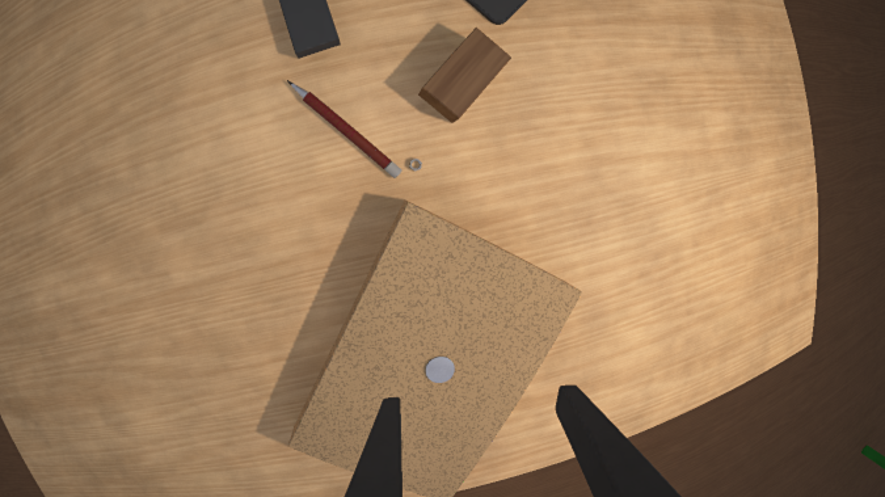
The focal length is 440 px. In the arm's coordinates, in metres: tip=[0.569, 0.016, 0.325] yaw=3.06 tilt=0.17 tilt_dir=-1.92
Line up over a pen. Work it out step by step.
Pen: pixel (348, 131)
Going straight down, the gripper lands at: (405, 236)
Offset right in the picture ≈ -0.041 m
Offset up in the picture ≈ 0.085 m
Picture right, in the arm's axes = (cos(yaw), sin(yaw)) = (cos(3.06), sin(3.06)) = (-0.997, 0.082)
Picture up, in the arm's axes = (-sin(yaw), cos(yaw)) = (-0.082, -0.997)
Move = offset right * picture right + offset up * picture up = -0.041 * (-0.997, 0.082) + 0.085 * (-0.082, -0.997) = (0.034, -0.088) m
New position = tip + move = (0.569, 0.016) + (0.034, -0.088) = (0.603, -0.072) m
Distance to move = sqrt(0.034^2 + (-0.088)^2) = 0.094 m
Lined up to begin with (within 0.02 m)? 0.094 >= 0.02, so no
